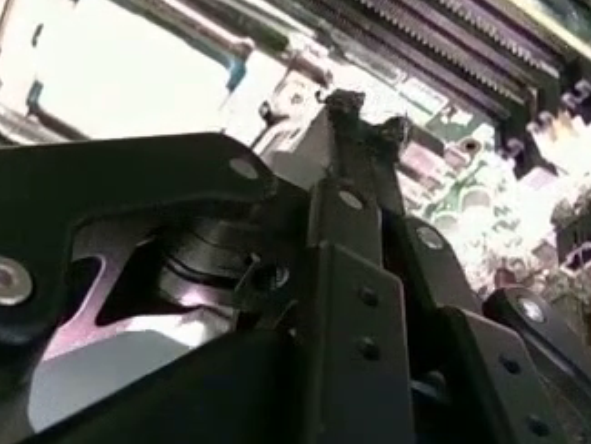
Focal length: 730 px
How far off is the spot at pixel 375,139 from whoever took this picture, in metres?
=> About 0.151 metres.
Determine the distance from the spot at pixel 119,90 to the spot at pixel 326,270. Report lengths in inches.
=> ~4.0 inches
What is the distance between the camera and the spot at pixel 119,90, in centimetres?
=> It's 17.6 centimetres away.
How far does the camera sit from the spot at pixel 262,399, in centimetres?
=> Depth: 7.9 centimetres.
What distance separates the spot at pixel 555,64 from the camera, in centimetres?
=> The camera is 15.4 centimetres from the spot at pixel 555,64.
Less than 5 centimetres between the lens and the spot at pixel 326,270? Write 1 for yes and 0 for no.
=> 0
